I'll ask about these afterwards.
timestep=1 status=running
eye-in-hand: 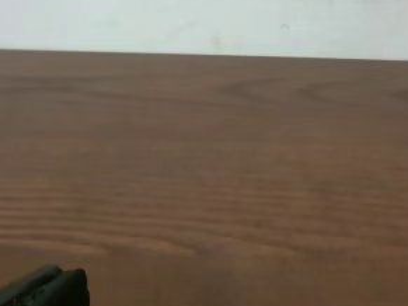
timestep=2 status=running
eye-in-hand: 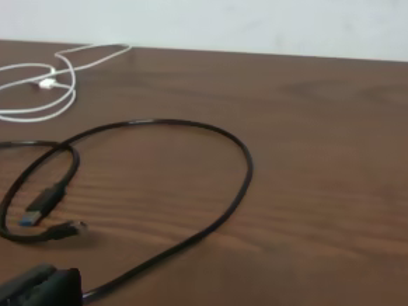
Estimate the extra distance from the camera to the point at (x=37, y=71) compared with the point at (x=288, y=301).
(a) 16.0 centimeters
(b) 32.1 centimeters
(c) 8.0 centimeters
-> b
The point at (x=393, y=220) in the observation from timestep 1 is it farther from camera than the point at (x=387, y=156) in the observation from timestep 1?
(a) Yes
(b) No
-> b
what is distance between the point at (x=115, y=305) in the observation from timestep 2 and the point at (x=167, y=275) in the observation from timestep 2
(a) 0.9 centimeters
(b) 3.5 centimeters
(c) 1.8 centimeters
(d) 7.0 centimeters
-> b
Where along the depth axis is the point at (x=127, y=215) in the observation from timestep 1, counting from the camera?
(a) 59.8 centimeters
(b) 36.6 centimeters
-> b
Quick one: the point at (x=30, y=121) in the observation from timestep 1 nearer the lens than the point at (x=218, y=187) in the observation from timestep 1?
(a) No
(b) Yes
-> a
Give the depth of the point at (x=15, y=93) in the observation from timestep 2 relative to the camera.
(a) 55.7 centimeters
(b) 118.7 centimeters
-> a
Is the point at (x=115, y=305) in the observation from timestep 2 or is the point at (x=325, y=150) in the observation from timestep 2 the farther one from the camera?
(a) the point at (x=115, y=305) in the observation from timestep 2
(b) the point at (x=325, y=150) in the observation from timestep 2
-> b
